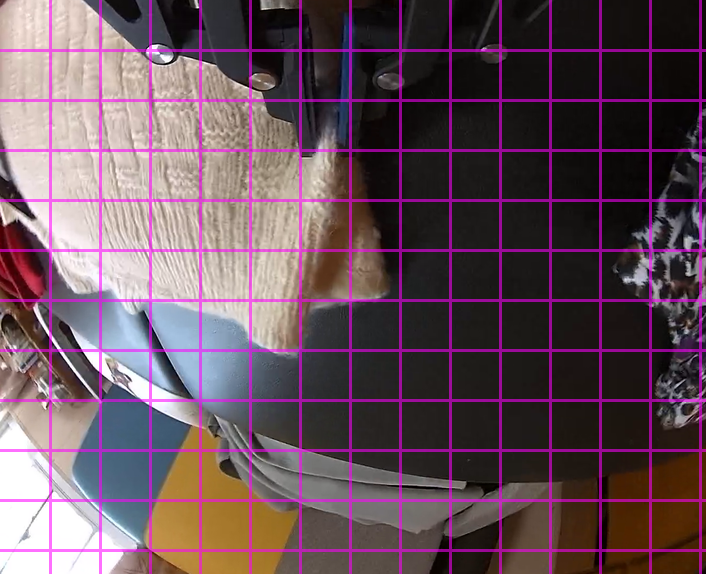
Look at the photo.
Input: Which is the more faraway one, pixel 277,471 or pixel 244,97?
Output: Farther: pixel 277,471
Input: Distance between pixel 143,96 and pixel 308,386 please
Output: Around 0.248 m, point to point.
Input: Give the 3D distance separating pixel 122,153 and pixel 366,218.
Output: It comes to 0.135 m.
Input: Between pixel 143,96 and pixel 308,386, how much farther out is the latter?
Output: Estimated 0.166 m.
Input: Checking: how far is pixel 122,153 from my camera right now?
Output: Depth: 0.134 m.
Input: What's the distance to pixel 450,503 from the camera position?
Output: 0.549 m, roughly.
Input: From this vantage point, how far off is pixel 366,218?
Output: About 0.151 m from the camera.
